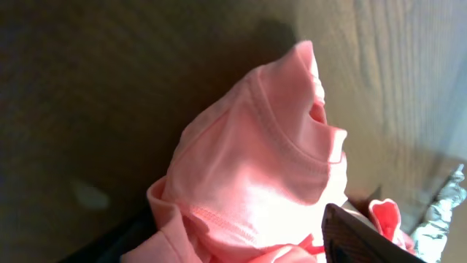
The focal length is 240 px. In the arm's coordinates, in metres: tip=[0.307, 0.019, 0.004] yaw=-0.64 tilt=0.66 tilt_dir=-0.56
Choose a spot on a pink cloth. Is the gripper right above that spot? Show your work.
Pink cloth: at (252, 182)
Where the gripper would land: (233, 215)
Gap right in the picture ≈ 0.004 m
Gap up in the picture ≈ 0.018 m
Picture right, in the arm's axes = (cos(yaw), sin(yaw)) = (cos(-0.64), sin(-0.64)) = (0.802, -0.597)
Picture up, in the arm's axes = (-sin(yaw), cos(yaw)) = (0.597, 0.802)
Move = gap right · picture right + gap up · picture up = 0.004 · (0.802, -0.597) + 0.018 · (0.597, 0.802) = (0.014, 0.012) m
New position = tip + move = (0.307, 0.019) + (0.014, 0.012) = (0.321, 0.031) m
Distance to move = √(0.014² + 0.012²) = 0.018 m
Lined up (within 0.02 m)? 0.018 < 0.02, so yes
